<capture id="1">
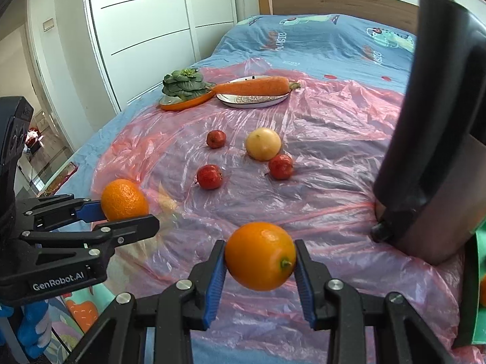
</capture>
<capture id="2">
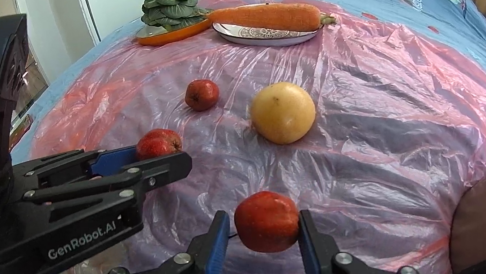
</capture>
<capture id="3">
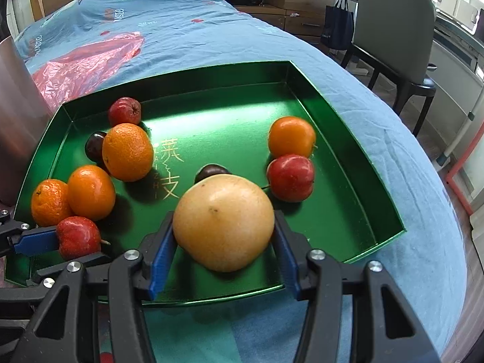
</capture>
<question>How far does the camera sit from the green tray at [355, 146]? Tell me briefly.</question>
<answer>140mm or so.</answer>
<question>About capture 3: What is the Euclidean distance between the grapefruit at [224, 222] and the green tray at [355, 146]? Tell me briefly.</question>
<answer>It's about 123mm.</answer>
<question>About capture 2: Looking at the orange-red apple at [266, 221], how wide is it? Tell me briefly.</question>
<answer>My estimate is 32mm.</answer>
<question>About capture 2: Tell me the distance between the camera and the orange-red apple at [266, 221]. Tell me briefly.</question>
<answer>101mm from the camera.</answer>
